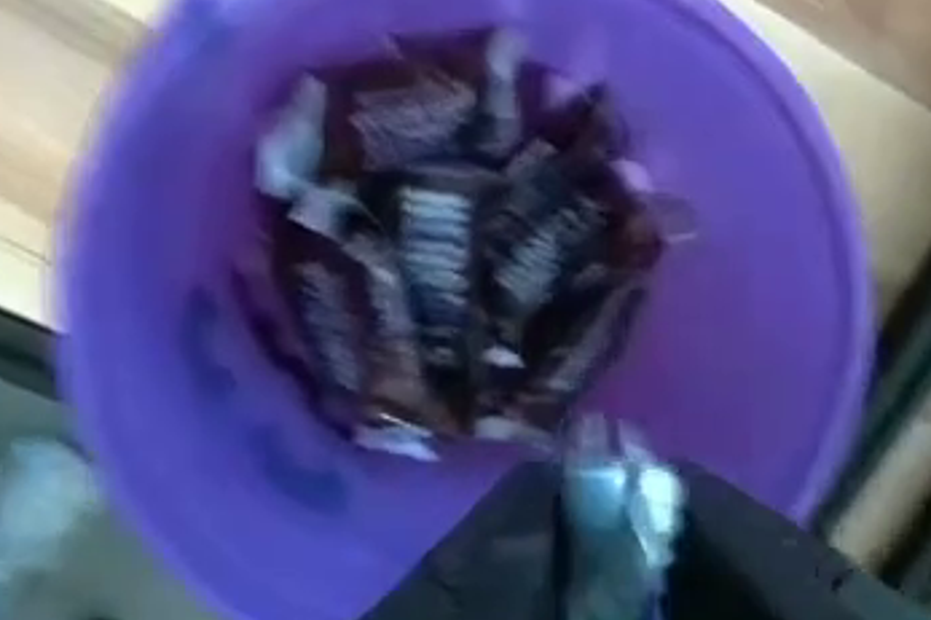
<question>The small silvery wrapped candy at (615, 505) would end up on which side, left or right, if the picture were turned through 180°?</question>
<answer>Left</answer>
<question>To set a sponge in the same half of the image as the part of the round purple plastic basket at (170, 398), should the robot put it in the right or left half?</question>
<answer>Left</answer>
